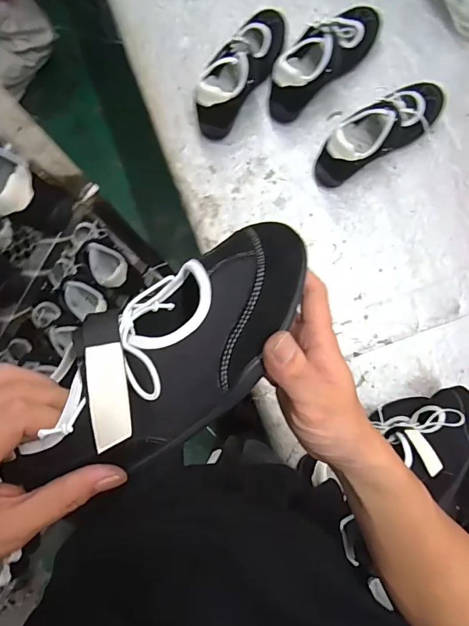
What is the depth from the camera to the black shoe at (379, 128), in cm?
67.1
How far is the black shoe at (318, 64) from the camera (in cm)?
68.7
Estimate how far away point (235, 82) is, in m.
0.654
